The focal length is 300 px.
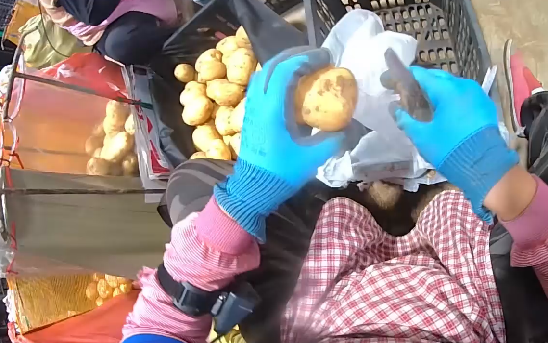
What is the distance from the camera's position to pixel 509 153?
18.2 cm

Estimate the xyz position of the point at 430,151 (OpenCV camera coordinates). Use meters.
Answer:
(0.130, -0.017, 0.223)

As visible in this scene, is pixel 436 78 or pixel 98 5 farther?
pixel 98 5

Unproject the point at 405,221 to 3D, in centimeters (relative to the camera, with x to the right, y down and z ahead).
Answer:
(32.8, 12.5, 68.7)

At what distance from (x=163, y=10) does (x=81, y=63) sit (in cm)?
34.2

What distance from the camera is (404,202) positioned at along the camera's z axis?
0.691 meters

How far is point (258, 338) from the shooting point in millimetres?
399

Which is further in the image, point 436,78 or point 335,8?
point 335,8

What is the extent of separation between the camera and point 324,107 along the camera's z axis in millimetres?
251

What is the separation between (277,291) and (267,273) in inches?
1.18

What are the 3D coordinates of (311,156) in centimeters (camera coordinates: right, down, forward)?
(3.4, -1.4, 26.7)

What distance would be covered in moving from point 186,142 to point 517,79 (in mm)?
847

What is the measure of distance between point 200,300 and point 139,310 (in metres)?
0.085

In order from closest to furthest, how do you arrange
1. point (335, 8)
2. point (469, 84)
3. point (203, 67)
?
point (469, 84) → point (335, 8) → point (203, 67)

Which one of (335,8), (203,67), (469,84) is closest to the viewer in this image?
(469,84)

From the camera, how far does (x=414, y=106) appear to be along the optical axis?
0.758 feet

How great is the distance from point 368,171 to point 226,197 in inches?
11.12

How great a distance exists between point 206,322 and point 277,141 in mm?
223

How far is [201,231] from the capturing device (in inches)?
11.10

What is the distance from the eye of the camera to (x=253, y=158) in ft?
0.843

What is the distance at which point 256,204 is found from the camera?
264mm

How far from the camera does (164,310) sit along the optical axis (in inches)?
11.00
